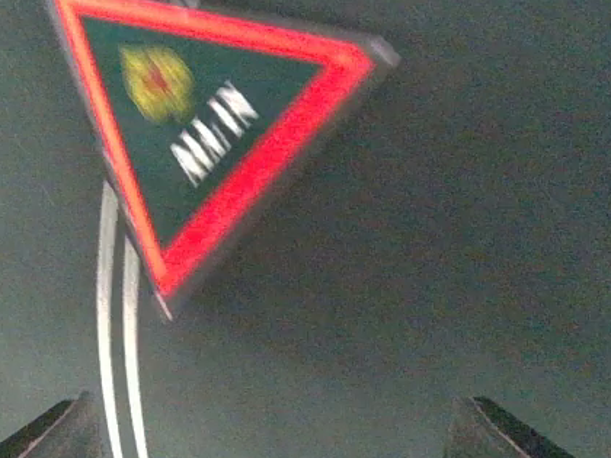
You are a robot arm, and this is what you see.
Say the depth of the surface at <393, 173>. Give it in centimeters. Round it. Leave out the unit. 12
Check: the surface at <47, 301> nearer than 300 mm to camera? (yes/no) yes
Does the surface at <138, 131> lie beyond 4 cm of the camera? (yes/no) yes
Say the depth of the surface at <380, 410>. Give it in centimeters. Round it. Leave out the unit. 12
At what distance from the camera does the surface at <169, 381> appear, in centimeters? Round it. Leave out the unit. 12
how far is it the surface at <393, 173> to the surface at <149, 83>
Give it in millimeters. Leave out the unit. 52
